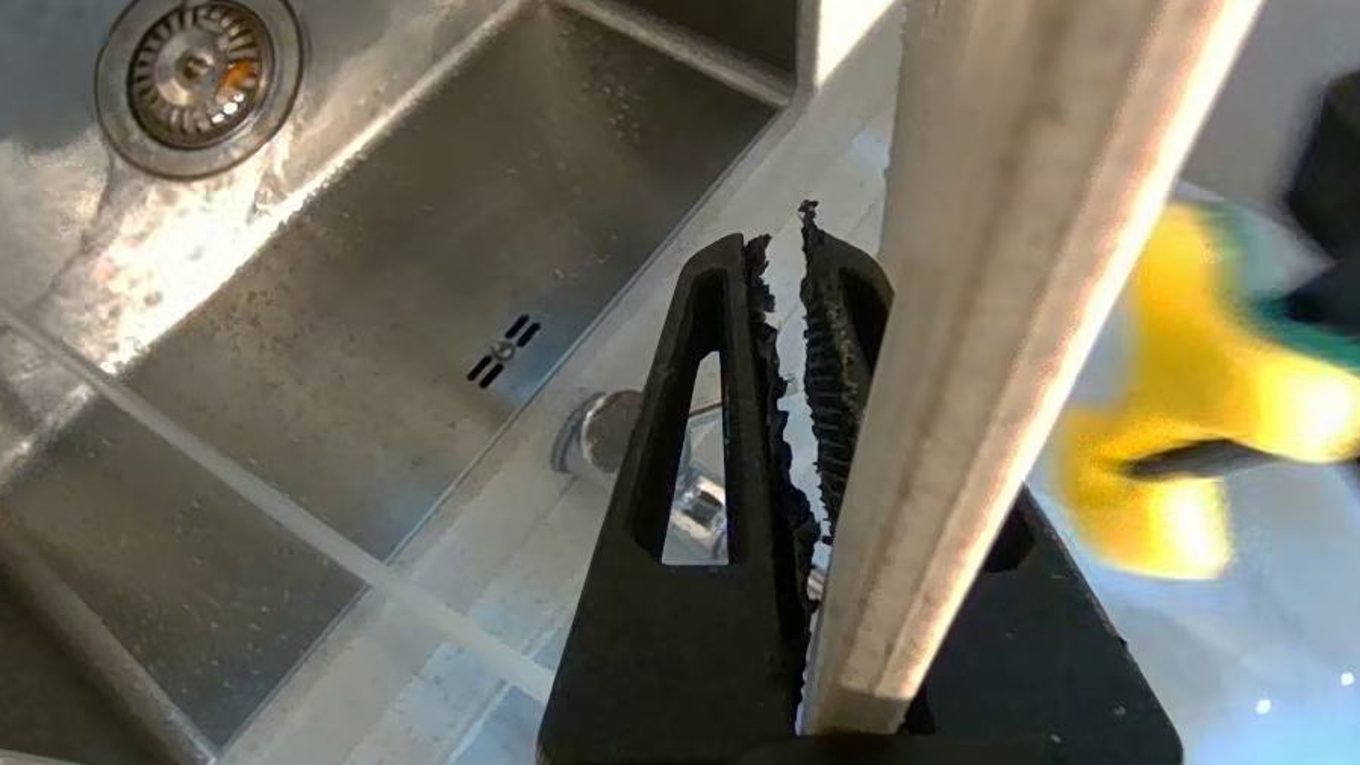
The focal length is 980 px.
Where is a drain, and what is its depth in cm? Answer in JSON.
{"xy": [196, 85], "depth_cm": 50.6}
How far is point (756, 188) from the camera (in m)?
0.620
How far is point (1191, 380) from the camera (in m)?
0.187
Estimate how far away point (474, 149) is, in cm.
61.6
